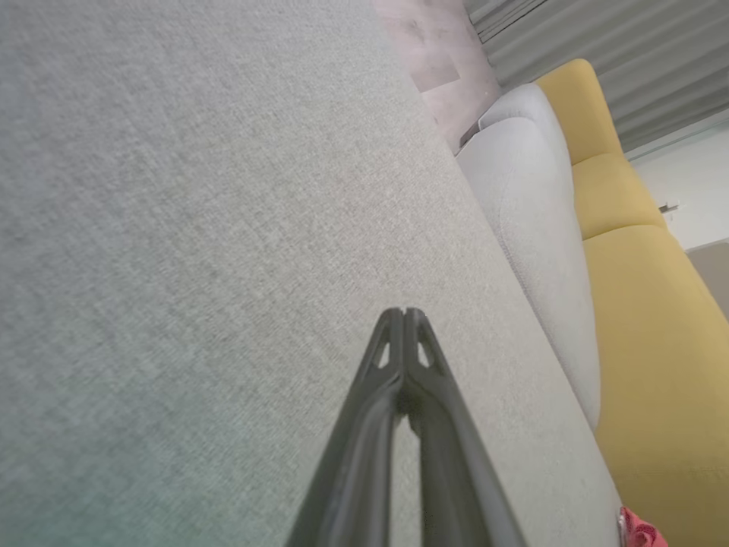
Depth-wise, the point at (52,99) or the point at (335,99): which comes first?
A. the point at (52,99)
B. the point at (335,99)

A

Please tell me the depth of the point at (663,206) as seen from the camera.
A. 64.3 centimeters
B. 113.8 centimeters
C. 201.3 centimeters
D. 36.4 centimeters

C

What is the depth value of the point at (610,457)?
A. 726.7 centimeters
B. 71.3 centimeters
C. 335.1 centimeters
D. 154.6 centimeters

B

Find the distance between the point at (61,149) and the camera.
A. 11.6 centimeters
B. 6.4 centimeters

A

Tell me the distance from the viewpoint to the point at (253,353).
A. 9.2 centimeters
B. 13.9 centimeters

B

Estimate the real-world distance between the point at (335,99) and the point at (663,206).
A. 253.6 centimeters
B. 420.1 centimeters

A

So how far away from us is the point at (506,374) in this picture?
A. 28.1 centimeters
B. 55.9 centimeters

A

